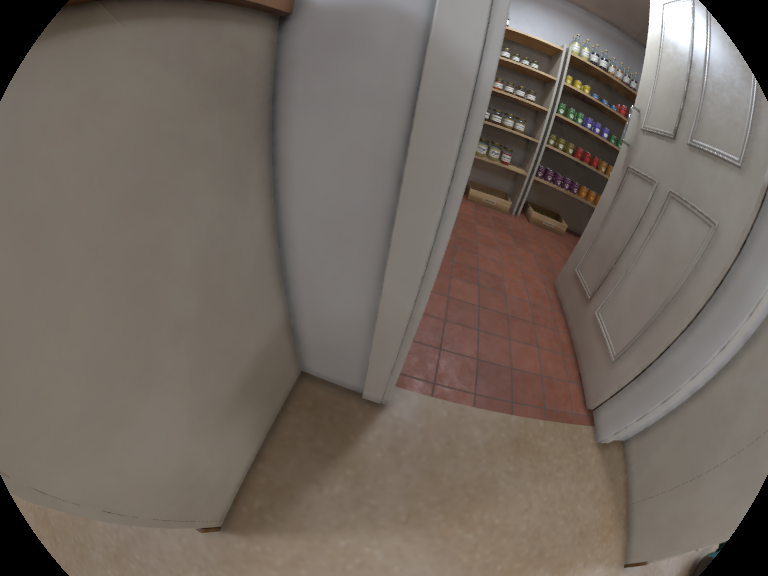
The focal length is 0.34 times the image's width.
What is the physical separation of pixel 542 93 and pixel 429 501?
284.0cm

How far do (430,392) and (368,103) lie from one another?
2.567ft

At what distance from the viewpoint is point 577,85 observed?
46.72 inches

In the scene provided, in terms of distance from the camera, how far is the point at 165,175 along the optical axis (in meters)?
0.176

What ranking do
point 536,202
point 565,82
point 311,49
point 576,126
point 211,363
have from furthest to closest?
point 536,202, point 576,126, point 565,82, point 211,363, point 311,49

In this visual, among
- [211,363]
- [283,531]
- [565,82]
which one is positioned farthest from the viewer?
[565,82]

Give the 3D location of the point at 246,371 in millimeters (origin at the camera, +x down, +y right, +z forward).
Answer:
(166, -273, 442)

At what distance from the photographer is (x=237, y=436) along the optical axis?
1.430 ft

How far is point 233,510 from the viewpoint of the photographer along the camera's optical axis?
403mm

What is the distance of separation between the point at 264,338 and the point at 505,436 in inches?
30.08

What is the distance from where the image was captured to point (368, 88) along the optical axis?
250 millimetres

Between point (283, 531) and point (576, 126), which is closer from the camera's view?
point (283, 531)

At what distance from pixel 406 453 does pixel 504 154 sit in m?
2.219

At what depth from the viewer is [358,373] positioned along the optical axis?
0.667 metres

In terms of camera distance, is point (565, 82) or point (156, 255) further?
point (565, 82)

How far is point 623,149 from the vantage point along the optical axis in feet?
2.414

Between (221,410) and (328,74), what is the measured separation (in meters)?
0.564

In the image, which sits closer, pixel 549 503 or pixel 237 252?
pixel 237 252

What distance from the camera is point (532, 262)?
1.511 m

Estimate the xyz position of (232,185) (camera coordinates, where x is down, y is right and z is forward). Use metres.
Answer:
(-0.136, -0.201, 0.282)

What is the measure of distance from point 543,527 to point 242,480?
2.891ft

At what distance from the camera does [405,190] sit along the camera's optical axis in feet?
1.025

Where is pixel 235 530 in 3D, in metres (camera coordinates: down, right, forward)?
(0.613, -0.375, 0.361)
